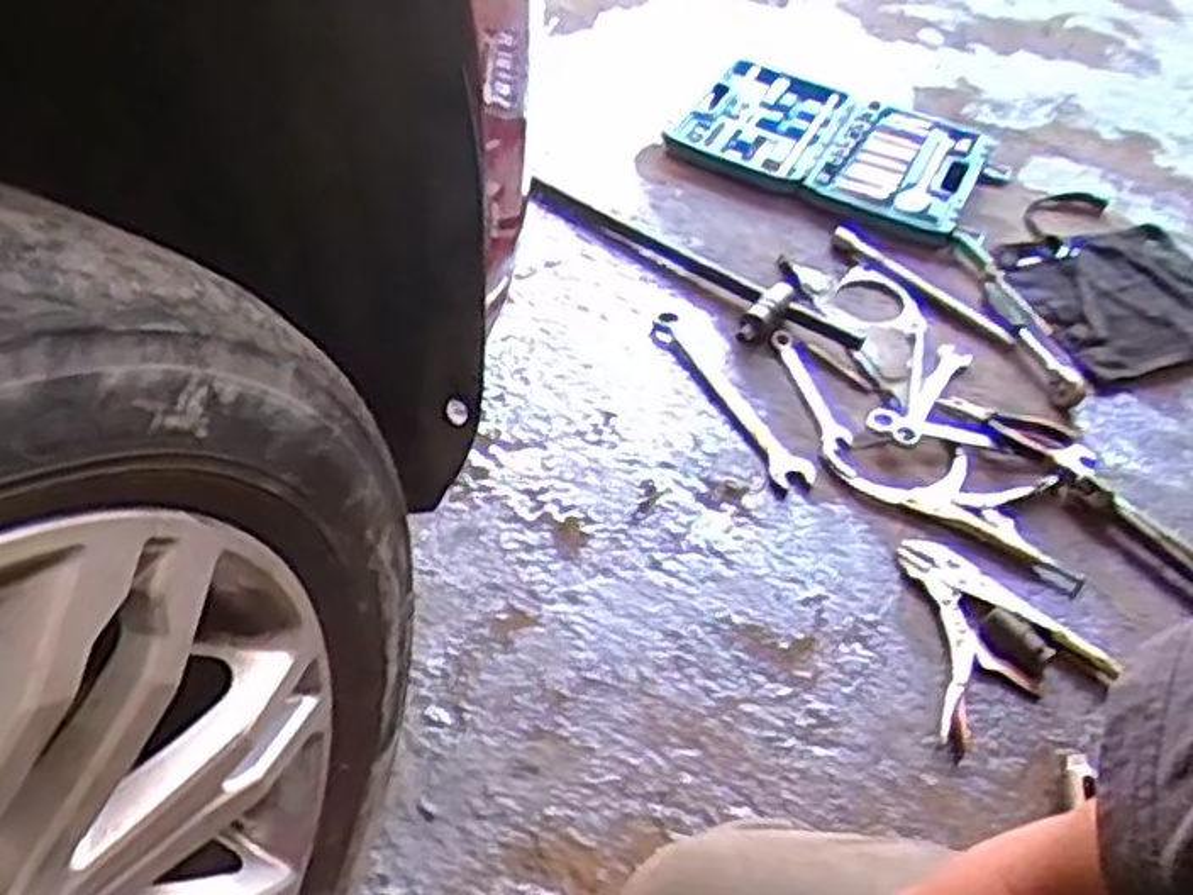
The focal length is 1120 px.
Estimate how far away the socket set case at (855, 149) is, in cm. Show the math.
Edge pixels: (713, 86), (1004, 182)
Physical size parallel to the image plane ≈ 39.5 cm
Size in the image = sqrt((1004 - 713)^2 + (182 - 86)^2) = 306 px
Distance = focal length * physical size / size in the image = 1120 * 39.5 / 306 = 144.6 cm
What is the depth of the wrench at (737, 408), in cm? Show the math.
Edge pixels: (653, 319), (808, 489)
Physical size parallel to the image plane ≈ 23.6 cm
Size in the image = sqrt((808 - 653)^2 + (489 - 319)^2) = 230 px
Distance = focal length * physical size / size in the image = 1120 * 23.6 / 230 = 114.9 cm
